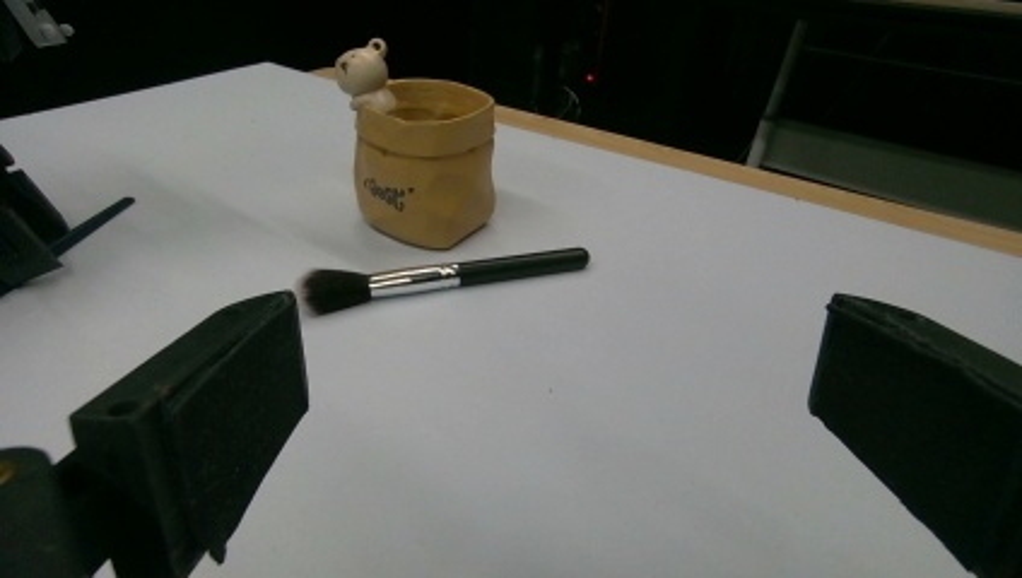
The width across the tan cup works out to 7.6 centimetres.
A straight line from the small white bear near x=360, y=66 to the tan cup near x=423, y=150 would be 5.3 centimetres long.
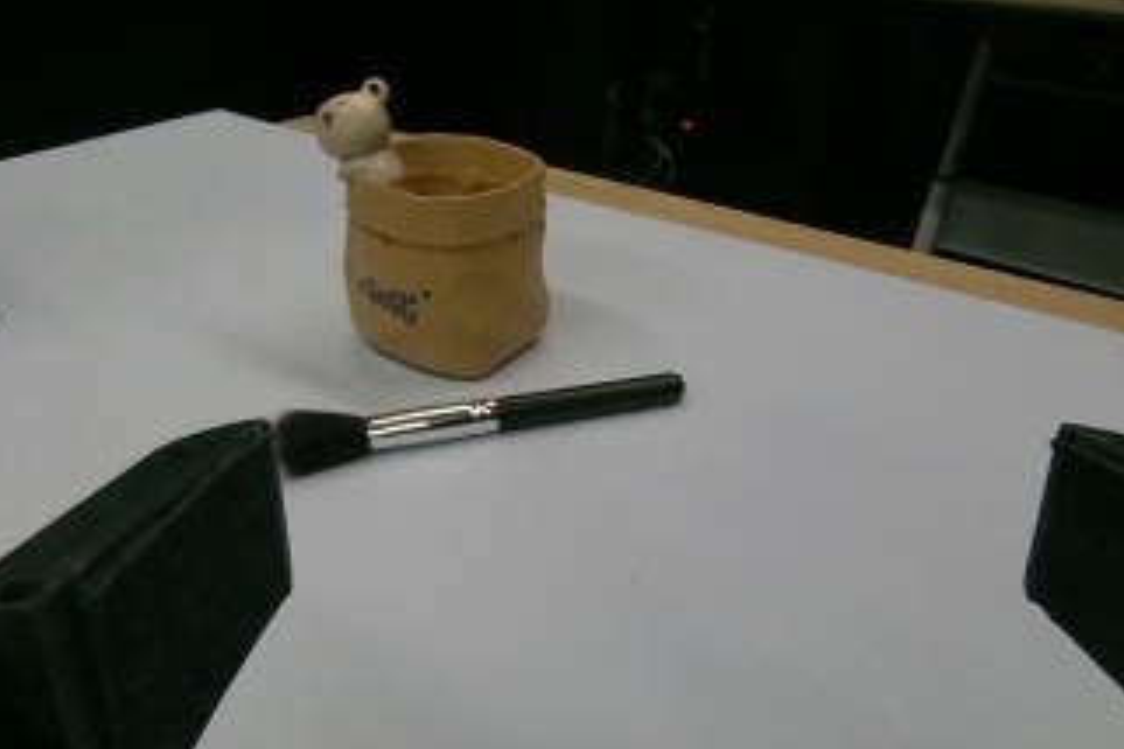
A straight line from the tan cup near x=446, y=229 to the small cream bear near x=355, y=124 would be 5.0 centimetres long.
